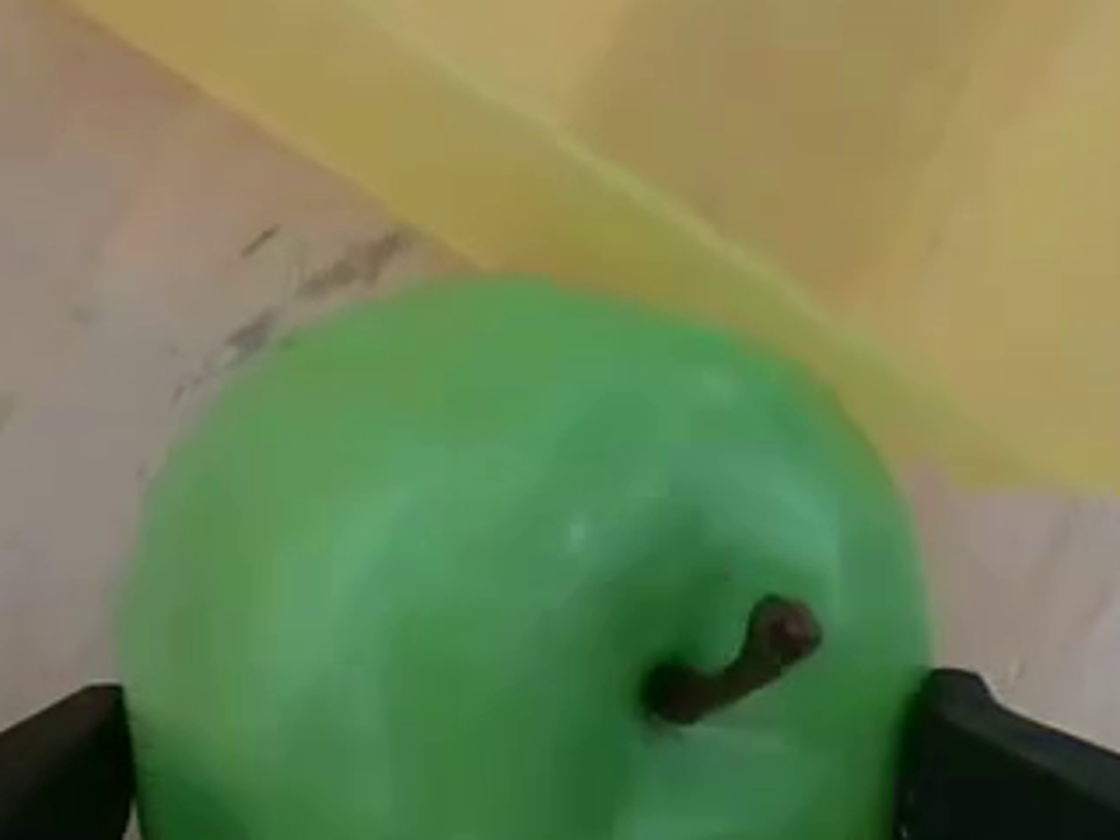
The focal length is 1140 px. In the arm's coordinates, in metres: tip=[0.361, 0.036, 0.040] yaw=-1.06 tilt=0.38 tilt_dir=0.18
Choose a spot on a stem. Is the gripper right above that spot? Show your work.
Stem: at (687, 691)
Where the gripper would land: (502, 723)
Error right in the image ~ 0.008 m
Error up in the image ~ 0.007 m
Image right, in the arm's axes = (cos(yaw), sin(yaw)) = (cos(-1.06), sin(-1.06)) = (0.489, -0.872)
Image up, in the arm's axes = (-sin(yaw), cos(yaw)) = (0.872, 0.489)
Move = error right * image right + error up * image up = 0.008 * (0.489, -0.872) + 0.007 * (0.872, 0.489) = (0.010, -0.004) m
New position = tip + move = (0.361, 0.036) + (0.010, -0.004) = (0.371, 0.032) m
Distance to move = sqrt(0.010**2 + (-0.004)**2) = 0.011 m
Lined up (within 0.02 m)? 0.011 < 0.02, so yes
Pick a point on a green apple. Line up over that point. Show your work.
Green apple: at (523, 617)
Where the gripper would land: (502, 723)
Error right in the image ~ -0.005 m
Error up in the image ~ 0.013 m
Image right, in the arm's axes = (cos(yaw), sin(yaw)) = (cos(-1.06), sin(-1.06)) = (0.489, -0.872)
Image up, in the arm's axes = (-sin(yaw), cos(yaw)) = (0.872, 0.489)
Move = error right * image right + error up * image up = -0.005 * (0.489, -0.872) + 0.013 * (0.872, 0.489) = (0.009, 0.011) m
New position = tip + move = (0.361, 0.036) + (0.009, 0.011) = (0.370, 0.047) m
Distance to move = sqrt(0.009**2 + 0.011**2) = 0.014 m
Lined up before the move (within 0.02 m)? 0.014 < 0.02, so yes
